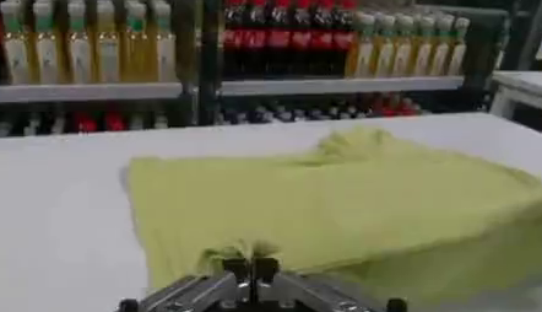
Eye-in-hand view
What distance separates the spot at (404,49) from the camera?
(A) 800mm (B) 1363mm

(B)

What's the distance to the spot at (348,155) from the camera position?
(A) 174mm (B) 577mm (C) 317mm

(B)

Straight-line distance, the spot at (147,109) to the spot at (52,109)?
(A) 534mm (B) 287mm (C) 992mm

(B)

What distance is the spot at (52,109) from the camera at?
(A) 1160mm (B) 3726mm (C) 647mm (D) 2079mm

(A)

